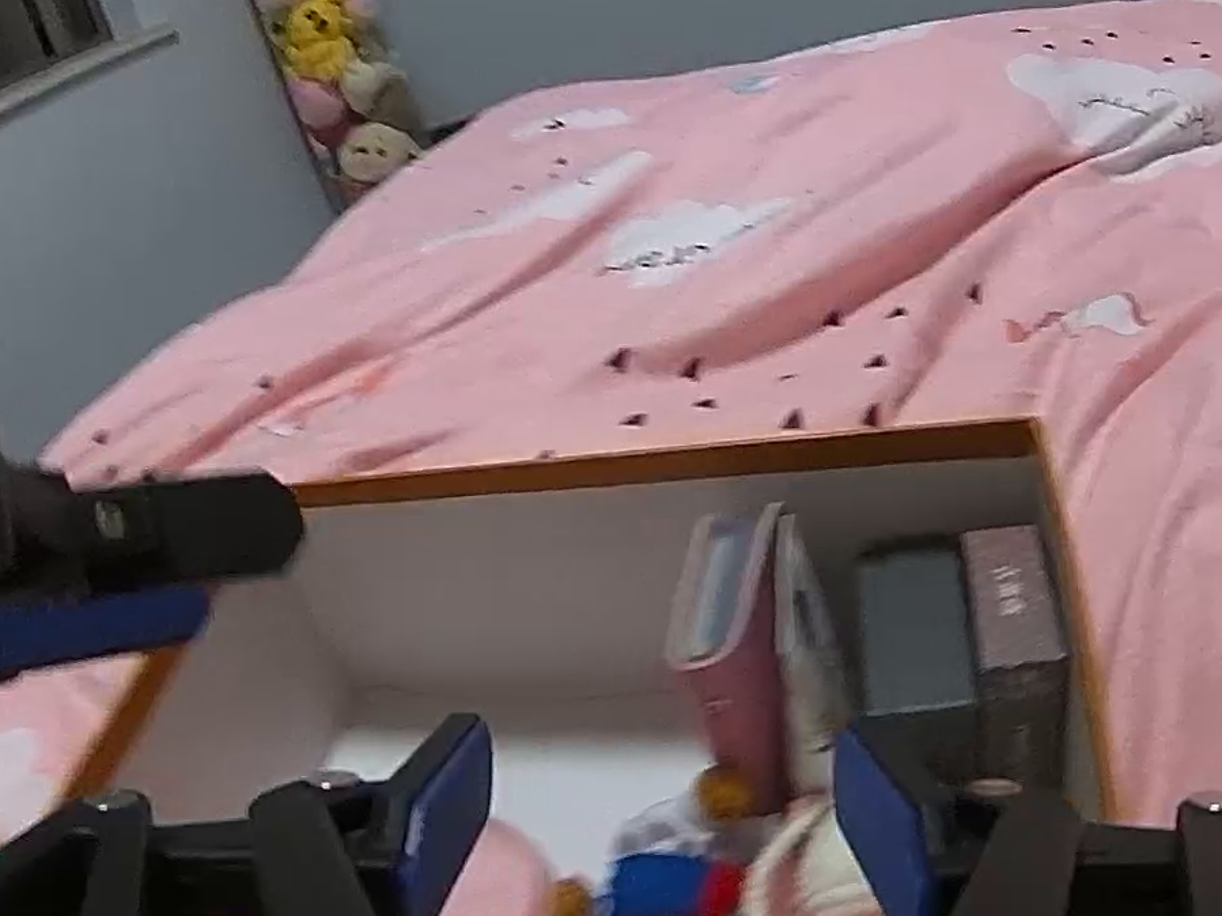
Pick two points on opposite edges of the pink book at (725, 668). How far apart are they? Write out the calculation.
True size ~ 7.8 cm
Opposite edges: (721, 517), (729, 767)
Size in the image = sqrt((729 - 721)**2 + (767 - 517)**2) = 250 px
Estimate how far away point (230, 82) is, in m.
1.980
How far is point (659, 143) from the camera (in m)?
0.858
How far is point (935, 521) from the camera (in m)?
0.327
